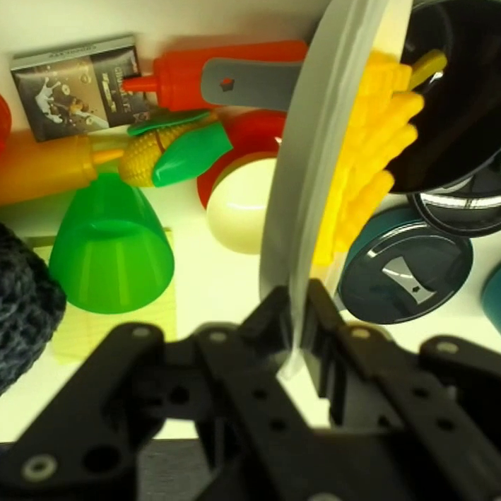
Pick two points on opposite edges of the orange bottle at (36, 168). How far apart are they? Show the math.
Real size ≈ 4.6 cm
Edges: (28, 130), (43, 196)
Apparent size = √((43 - 28)² + (196 - 130)²) = 68 px
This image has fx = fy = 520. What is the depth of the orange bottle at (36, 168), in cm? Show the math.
Depth = focal length · real size / apparent size = 520 · 4.6 / 68 = 35.2 cm
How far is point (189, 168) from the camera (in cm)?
33.8
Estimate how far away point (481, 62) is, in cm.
31.7
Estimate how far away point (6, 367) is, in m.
0.275
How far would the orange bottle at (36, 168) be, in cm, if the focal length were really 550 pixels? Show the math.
Depth = focal length · real size / apparent size = 550 · 4.6 / 68 = 37.2 cm
